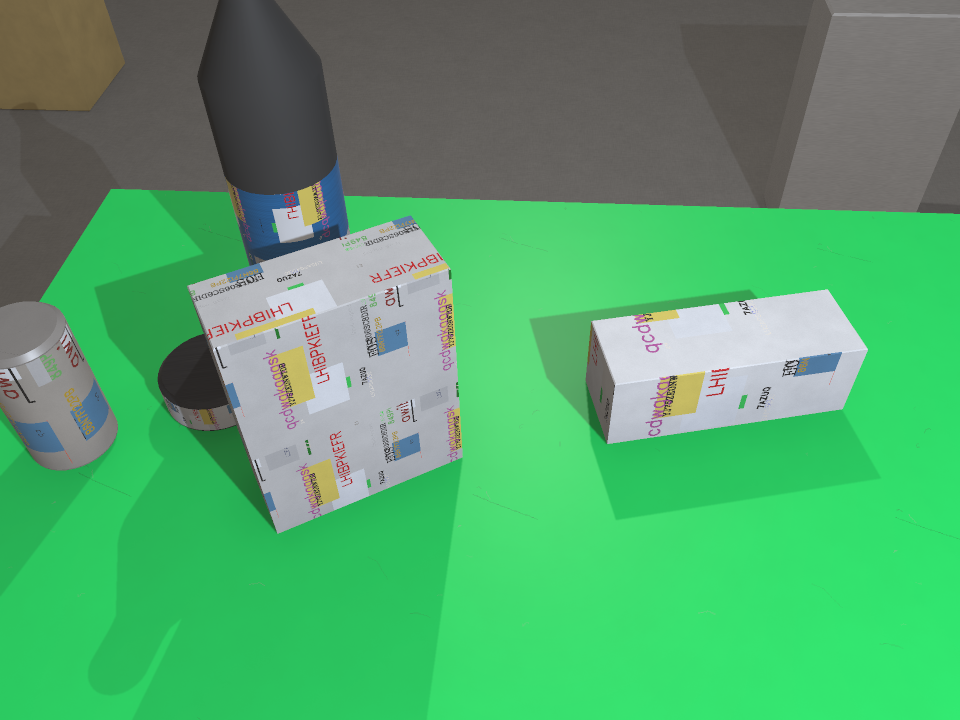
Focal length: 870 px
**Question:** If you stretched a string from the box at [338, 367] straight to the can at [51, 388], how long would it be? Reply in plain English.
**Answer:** Best guess: 22.2 cm.

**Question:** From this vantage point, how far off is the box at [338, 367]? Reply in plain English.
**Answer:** Estimated at 54.0 cm.

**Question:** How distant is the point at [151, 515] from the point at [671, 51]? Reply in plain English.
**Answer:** Looks like 213.8 cm.

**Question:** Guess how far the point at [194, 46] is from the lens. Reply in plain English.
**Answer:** 247.1 cm from the camera.

